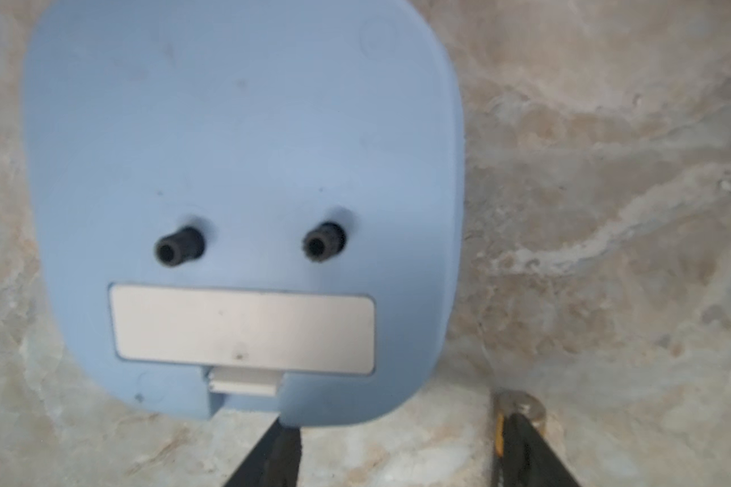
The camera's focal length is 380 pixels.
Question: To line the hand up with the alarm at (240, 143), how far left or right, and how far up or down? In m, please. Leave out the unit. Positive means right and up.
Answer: -0.034, +0.066

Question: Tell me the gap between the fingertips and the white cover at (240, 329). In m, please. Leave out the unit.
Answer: 0.048

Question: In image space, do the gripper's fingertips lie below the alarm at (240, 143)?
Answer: yes

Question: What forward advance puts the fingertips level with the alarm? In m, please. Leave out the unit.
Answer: 0.011

